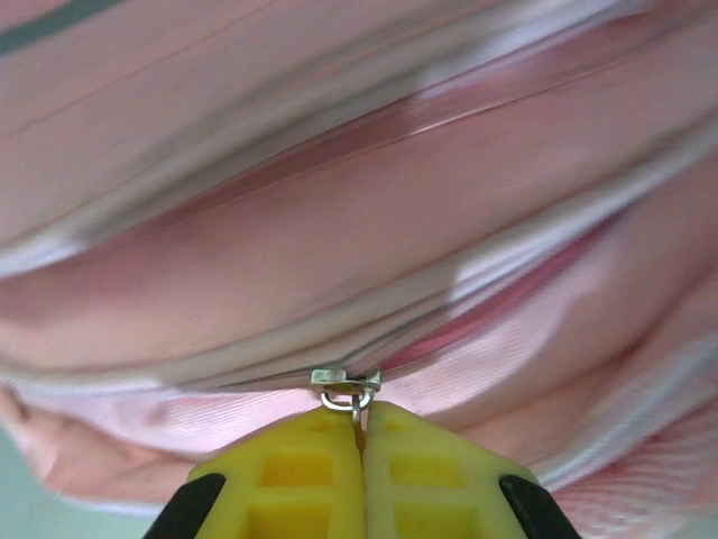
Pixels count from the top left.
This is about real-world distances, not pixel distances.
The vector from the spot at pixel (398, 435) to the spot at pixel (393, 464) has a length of 7 millimetres.
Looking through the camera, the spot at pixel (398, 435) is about 76 millimetres away.
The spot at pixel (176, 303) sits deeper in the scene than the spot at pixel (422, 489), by 52 millimetres.
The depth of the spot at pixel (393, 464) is 70 millimetres.
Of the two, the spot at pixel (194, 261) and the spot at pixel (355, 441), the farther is the spot at pixel (194, 261).
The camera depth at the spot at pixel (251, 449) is 71 millimetres.
